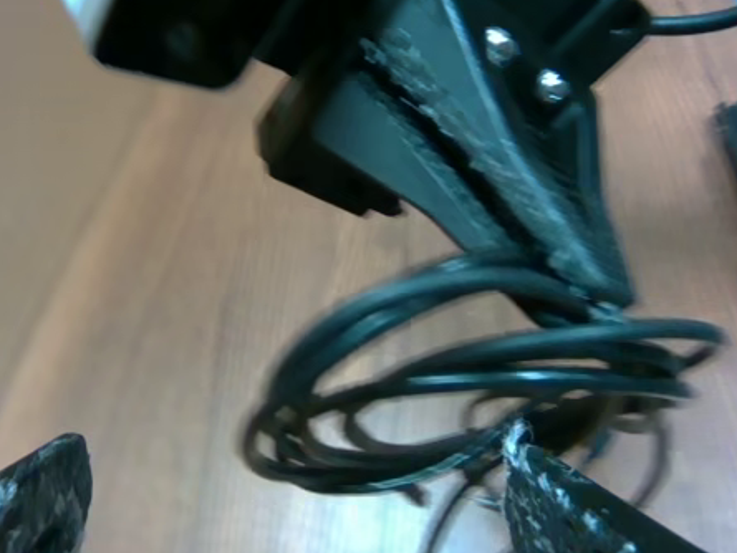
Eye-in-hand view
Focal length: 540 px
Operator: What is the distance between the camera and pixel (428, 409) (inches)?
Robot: 18.0 in.
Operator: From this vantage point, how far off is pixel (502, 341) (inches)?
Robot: Pixel (502, 341) sits about 4.0 in away.
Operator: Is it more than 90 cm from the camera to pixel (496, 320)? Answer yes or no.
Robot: No
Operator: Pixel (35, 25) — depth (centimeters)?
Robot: Pixel (35, 25) sits about 63.1 cm away.
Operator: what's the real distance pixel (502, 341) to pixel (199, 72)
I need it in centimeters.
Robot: About 9.7 cm, straight-line.
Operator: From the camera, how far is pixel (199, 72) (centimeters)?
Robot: That's 13.2 cm.
